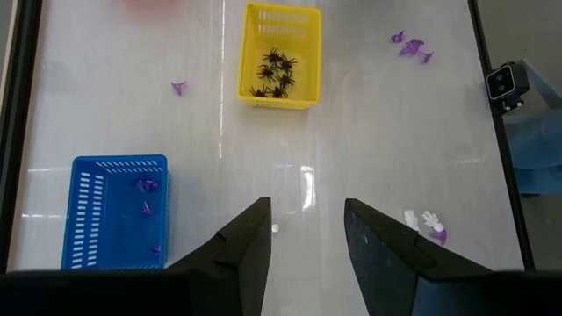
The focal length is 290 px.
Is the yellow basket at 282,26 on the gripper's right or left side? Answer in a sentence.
Relative to my fingers, the yellow basket at 282,26 is on my left.
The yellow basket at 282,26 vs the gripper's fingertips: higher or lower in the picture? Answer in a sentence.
In the picture, the yellow basket at 282,26 appears higher than the gripper's fingertips.
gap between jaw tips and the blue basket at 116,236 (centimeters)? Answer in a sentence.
The gap between the jaw tips and the blue basket at 116,236 is about 37.1cm.
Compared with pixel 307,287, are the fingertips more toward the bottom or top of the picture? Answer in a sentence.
The fingertips are nearer the top of the picture than pixel 307,287.
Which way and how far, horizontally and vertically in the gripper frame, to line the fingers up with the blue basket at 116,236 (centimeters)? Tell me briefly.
The gripper should go 23.8cm left and 17.2cm down.
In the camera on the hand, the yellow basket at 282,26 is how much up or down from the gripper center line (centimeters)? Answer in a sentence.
On the wrist cam picture, the yellow basket at 282,26 is away from where the fingers aim, vertically, by 10.1cm up.
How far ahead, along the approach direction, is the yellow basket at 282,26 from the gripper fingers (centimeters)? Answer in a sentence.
Depth-wise, along the approach, the yellow basket at 282,26 lies in front of the fingers by 39.2cm.
